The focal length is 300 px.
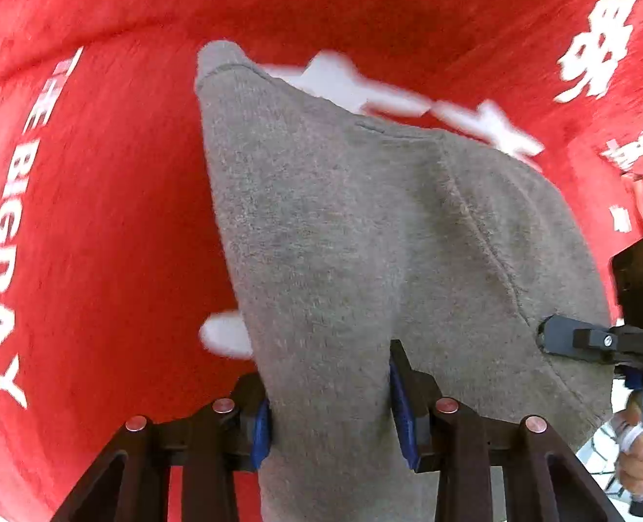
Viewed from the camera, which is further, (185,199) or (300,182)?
(185,199)

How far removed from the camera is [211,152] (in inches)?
4.08

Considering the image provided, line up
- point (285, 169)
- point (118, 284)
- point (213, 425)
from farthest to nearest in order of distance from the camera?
1. point (118, 284)
2. point (285, 169)
3. point (213, 425)

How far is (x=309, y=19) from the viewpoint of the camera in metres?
0.179

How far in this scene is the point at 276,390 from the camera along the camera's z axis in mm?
92

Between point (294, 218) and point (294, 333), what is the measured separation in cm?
3.9

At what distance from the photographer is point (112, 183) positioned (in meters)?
0.164

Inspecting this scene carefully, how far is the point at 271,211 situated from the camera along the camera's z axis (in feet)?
0.339

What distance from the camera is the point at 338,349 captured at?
0.097 metres

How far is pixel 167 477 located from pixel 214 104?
5.19 inches

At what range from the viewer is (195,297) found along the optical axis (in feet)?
0.567

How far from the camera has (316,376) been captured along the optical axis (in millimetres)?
94

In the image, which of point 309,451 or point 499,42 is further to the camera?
point 499,42

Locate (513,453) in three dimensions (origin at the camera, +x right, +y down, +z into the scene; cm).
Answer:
(5.3, 5.3, 5.8)

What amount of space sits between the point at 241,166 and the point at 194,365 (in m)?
0.126

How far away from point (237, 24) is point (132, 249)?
19.1 centimetres

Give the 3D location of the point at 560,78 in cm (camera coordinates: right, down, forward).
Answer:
(25.2, -20.2, 20.0)

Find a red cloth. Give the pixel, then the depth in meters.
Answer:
(117, 231), 0.163 meters

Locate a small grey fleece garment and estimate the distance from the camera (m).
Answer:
(360,241), 0.114 m
